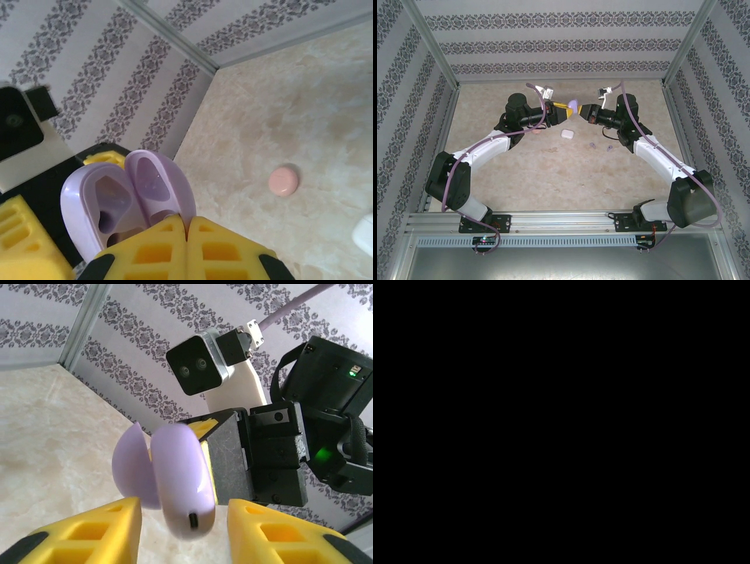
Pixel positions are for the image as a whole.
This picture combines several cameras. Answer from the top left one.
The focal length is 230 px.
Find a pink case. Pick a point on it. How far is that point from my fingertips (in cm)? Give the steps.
Where the fingertips would meet: at (188, 228), depth ≈ 9.3 cm
Pink case: at (284, 180), depth ≈ 36.6 cm
Ahead = object depth − fingertip depth = 36.6 − 9.3 = 27.3 cm
Right of the fingertips ≈ 15.5 cm
Down from the fingertips ≈ 2.6 cm
Straight-line distance = √(ahead² + right² + down²) = √(27.3² + 15.5² + 2.6²) = 31.5 cm
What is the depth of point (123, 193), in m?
0.088
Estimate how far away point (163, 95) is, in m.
0.799
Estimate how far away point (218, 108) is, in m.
0.680
